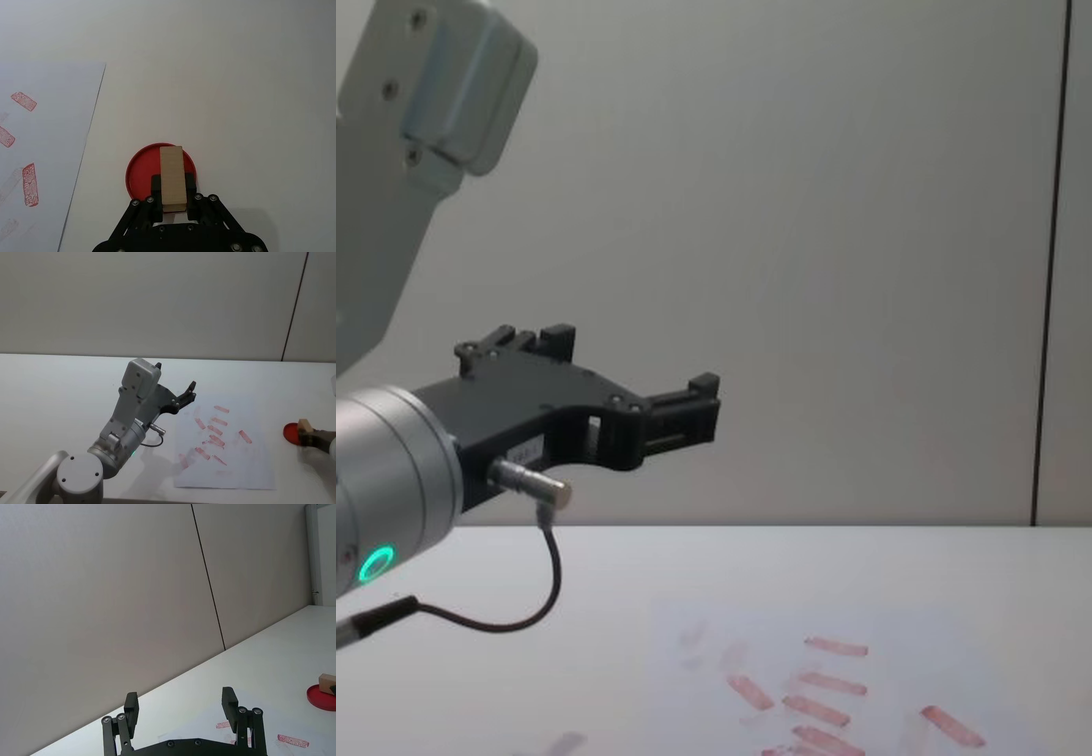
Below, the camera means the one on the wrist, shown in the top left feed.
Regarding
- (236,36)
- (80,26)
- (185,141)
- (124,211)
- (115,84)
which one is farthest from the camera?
(80,26)

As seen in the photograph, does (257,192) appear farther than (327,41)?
No

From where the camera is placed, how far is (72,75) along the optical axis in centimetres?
25.9

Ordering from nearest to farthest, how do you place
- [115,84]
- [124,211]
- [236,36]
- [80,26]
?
[124,211] → [115,84] → [236,36] → [80,26]

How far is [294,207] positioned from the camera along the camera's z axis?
18.0 cm

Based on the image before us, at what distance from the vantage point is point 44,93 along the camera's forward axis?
24.8 cm

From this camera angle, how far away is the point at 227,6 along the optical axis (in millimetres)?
299

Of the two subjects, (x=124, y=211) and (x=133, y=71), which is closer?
(x=124, y=211)

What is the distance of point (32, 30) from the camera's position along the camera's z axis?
0.300 metres

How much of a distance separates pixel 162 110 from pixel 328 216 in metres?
0.177

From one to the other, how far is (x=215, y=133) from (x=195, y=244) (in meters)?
0.125

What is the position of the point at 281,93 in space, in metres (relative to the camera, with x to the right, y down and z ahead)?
(0.128, -0.036, 0.235)

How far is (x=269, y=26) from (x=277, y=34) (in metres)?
0.016

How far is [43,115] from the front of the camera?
234 millimetres

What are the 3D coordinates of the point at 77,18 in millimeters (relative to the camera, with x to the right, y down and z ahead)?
(-132, -159, 307)

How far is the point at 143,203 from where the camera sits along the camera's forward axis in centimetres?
14.8

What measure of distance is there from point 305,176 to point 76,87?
0.852 feet

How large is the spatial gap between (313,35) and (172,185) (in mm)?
269

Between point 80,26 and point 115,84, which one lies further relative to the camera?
point 80,26

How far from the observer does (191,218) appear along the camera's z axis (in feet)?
0.493

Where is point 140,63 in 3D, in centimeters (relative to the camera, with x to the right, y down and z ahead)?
(-3.5, -7.8, 26.3)

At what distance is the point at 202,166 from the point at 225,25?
0.197m

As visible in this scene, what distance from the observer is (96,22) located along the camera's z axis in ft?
0.984
